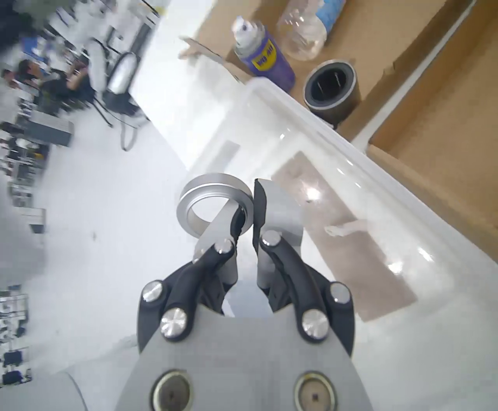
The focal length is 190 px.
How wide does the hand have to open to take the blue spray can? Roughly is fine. ~4 cm
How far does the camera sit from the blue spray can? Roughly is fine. ~21 cm
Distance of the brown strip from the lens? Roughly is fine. ~21 cm
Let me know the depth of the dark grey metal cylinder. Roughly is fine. ~19 cm
